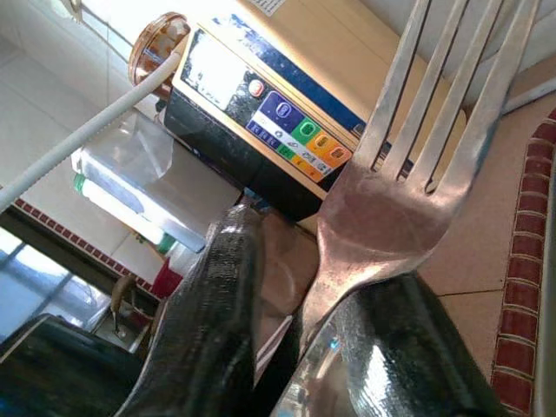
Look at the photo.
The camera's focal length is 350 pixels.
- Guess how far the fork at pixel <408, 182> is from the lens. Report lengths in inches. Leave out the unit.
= 3.2
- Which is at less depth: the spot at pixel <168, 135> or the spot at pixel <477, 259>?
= spot at pixel <477, 259>
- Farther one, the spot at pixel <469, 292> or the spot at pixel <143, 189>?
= spot at pixel <143, 189>
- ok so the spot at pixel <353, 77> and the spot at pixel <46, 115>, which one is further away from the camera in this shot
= spot at pixel <46, 115>
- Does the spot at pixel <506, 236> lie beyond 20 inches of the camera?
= No
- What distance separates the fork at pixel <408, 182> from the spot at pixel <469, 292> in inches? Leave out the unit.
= 8.3
